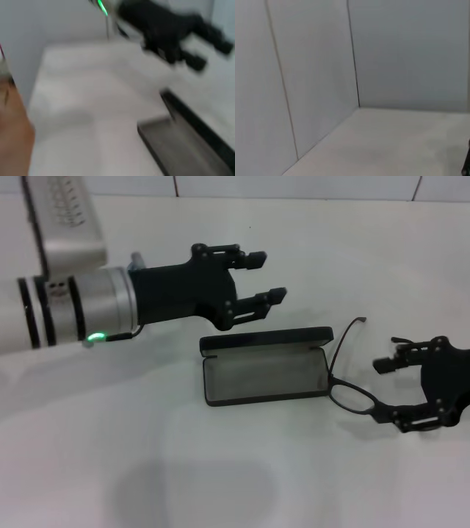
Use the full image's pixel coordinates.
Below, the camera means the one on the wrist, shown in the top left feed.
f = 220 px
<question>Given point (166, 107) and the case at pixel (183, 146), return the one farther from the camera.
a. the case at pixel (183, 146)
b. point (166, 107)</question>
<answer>b. point (166, 107)</answer>
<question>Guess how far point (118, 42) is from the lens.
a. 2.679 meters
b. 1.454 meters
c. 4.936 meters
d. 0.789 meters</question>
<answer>d. 0.789 meters</answer>
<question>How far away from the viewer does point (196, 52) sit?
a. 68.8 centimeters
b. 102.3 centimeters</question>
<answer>a. 68.8 centimeters</answer>
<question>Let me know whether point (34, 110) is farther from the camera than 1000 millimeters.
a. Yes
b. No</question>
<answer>b. No</answer>
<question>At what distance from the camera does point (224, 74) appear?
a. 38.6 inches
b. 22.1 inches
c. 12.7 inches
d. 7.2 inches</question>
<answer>b. 22.1 inches</answer>
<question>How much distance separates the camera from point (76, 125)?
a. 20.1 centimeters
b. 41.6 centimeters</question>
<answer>b. 41.6 centimeters</answer>
